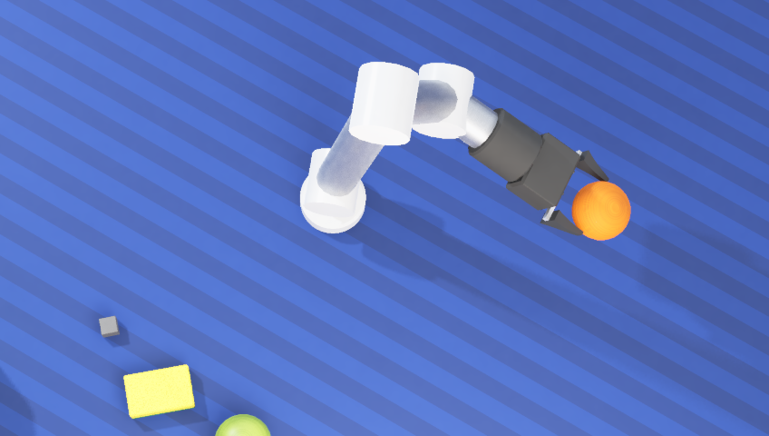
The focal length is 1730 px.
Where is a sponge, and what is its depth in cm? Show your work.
Position in the image: (159, 391)
Endpoints: (127, 397), (191, 386)
Size in pixels = √((191 - 127)² + (397 - 386)²) = 65 px
Actual size ≈ 9.0 cm
Depth = focal length · actual size / size in pixels = 1730 · 9.0 / 65 = 239.5 cm
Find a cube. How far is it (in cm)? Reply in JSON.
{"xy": [109, 326], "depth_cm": 242.5}
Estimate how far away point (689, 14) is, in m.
2.60
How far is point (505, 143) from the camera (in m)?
2.23
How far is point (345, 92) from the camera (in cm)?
254.7
